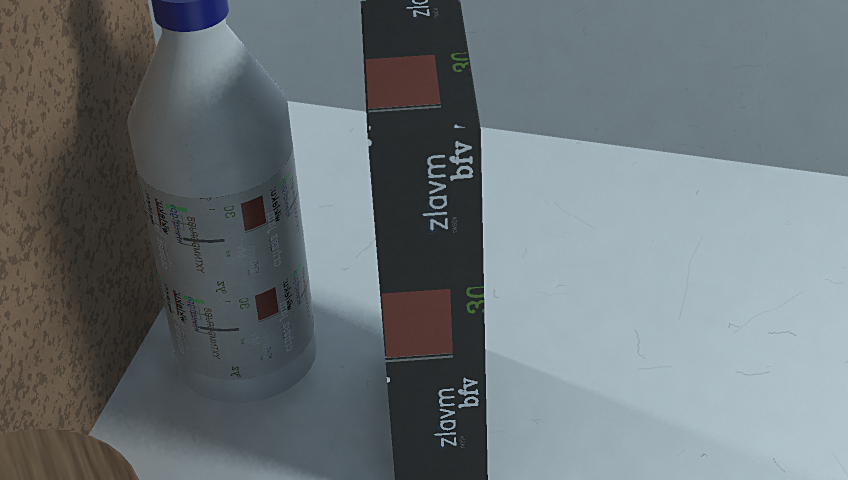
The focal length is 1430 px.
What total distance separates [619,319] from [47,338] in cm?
27.3

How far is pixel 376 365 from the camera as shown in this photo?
26.92 inches

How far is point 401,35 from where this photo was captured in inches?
21.65

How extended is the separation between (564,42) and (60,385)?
0.530 m

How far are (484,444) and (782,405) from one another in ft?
0.486

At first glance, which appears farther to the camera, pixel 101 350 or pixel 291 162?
pixel 101 350

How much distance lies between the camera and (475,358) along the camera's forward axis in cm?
56.8

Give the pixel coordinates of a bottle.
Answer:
(222, 208)

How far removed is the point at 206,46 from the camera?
0.573 metres

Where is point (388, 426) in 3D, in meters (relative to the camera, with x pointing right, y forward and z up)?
(-0.016, 0.652, -0.085)

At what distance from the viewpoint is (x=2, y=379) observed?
57.1 cm

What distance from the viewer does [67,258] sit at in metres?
0.614

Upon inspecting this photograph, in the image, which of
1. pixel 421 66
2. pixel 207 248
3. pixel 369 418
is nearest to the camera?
pixel 421 66

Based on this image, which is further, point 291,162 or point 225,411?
point 225,411

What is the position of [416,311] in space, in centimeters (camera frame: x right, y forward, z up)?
(-0.3, 55.1, -2.7)

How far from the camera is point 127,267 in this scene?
67.5cm

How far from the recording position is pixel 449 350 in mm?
565

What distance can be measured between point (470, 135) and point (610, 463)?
0.647ft
